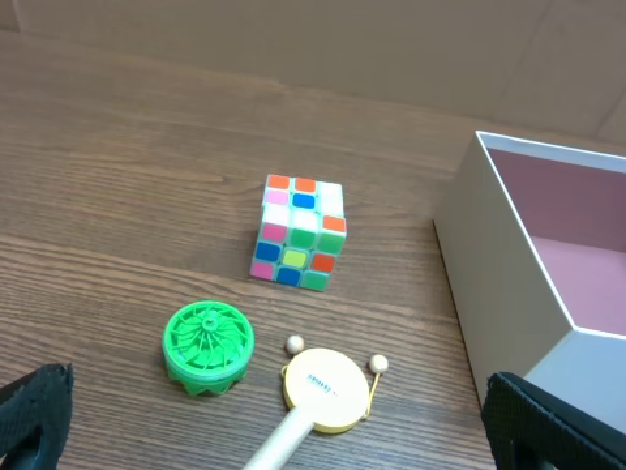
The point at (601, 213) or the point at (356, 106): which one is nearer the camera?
The point at (601, 213)
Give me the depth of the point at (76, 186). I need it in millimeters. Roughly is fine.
346 mm
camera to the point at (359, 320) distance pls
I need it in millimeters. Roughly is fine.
299 mm
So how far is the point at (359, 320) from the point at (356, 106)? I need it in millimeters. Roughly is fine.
348 mm
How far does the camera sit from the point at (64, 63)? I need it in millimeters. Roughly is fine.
512 mm
